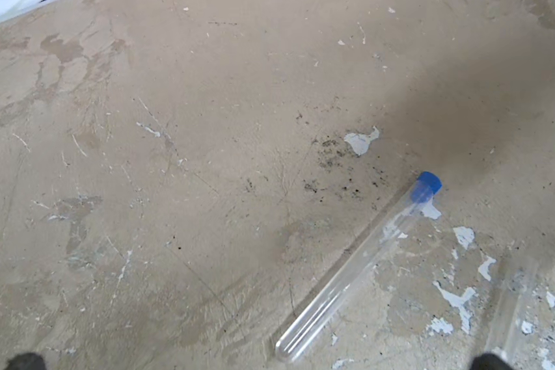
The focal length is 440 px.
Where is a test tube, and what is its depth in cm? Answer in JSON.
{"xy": [401, 214], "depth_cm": 31.0}
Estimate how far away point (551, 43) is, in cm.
41.1
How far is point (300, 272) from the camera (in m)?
0.29
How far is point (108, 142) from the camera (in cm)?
35.7
